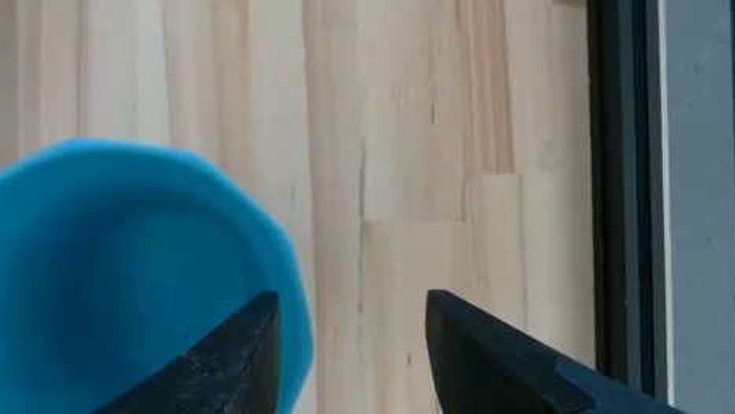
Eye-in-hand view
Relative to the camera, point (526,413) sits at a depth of 0.069 m.
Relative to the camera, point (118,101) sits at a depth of 0.197 m.
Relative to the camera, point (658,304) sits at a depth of 0.235 m.
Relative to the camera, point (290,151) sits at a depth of 0.214 m.
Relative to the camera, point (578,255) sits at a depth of 0.245 m.
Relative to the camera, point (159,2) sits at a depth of 0.203 m.
